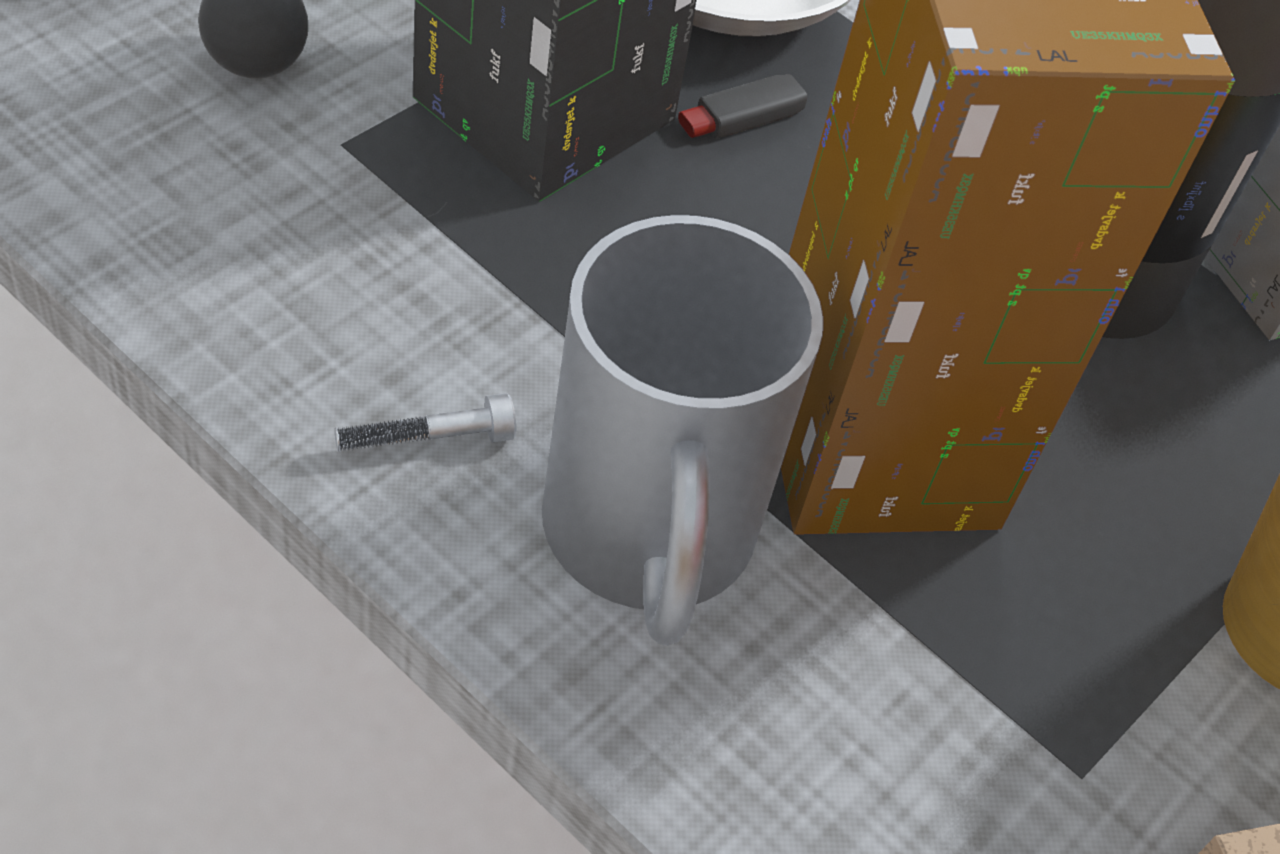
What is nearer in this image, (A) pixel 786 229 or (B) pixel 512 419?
(B) pixel 512 419

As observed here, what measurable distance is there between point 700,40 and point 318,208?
0.178 meters

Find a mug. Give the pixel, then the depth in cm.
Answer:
(645, 439), 45.1 cm

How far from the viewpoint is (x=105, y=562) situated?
154.4 centimetres

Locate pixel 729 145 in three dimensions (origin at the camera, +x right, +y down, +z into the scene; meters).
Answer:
(0.034, -0.107, 0.647)

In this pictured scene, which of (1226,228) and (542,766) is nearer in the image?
(542,766)

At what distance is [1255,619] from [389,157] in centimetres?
33.7

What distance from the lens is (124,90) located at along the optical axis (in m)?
0.626

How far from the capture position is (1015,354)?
0.476m

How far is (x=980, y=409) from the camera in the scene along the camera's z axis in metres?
0.496

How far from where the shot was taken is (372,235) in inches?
23.50

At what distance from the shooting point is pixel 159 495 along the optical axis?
159.5 cm

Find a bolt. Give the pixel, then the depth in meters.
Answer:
(436, 426), 0.536 meters

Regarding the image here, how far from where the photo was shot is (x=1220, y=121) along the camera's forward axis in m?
0.527

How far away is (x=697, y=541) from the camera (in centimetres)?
43.7

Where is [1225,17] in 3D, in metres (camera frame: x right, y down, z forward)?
(0.173, -0.121, 0.501)

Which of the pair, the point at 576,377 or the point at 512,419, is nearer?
the point at 576,377

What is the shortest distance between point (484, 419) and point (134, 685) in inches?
40.82

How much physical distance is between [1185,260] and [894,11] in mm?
199
